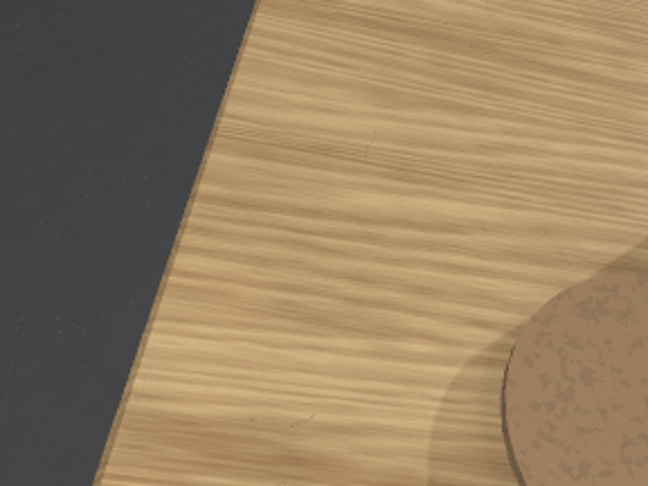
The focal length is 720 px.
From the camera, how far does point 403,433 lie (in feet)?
0.500

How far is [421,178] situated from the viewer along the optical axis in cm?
19.9

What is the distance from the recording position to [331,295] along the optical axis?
0.569ft

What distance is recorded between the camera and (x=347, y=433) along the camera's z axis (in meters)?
0.152

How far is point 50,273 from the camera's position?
1214 mm

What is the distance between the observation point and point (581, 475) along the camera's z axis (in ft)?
0.472

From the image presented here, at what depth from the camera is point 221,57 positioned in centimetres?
156.9

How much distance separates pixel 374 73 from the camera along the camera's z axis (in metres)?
0.225

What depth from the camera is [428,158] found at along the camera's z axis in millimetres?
204
